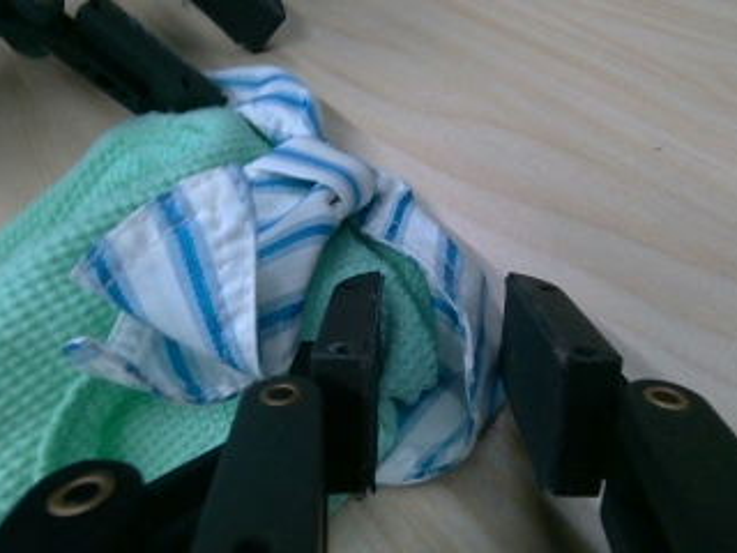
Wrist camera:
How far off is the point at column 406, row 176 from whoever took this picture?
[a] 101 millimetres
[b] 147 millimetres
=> b
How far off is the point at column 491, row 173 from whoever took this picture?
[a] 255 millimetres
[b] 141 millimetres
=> b
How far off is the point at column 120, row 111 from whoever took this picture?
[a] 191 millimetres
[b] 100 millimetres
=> a
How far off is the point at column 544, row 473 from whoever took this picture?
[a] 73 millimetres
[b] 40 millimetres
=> a
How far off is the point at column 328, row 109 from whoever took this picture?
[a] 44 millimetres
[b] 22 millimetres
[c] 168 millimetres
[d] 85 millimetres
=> c
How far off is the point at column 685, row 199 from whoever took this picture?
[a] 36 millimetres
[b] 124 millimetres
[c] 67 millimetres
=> b
